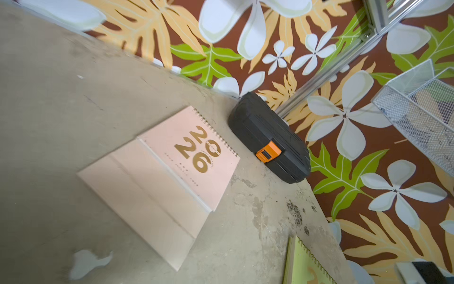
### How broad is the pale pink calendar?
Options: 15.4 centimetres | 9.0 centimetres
15.4 centimetres

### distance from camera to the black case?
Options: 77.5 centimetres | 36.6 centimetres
36.6 centimetres

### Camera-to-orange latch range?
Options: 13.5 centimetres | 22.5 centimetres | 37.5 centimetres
37.5 centimetres

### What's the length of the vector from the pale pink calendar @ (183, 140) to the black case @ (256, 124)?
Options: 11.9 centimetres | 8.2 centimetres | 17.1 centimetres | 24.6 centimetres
17.1 centimetres

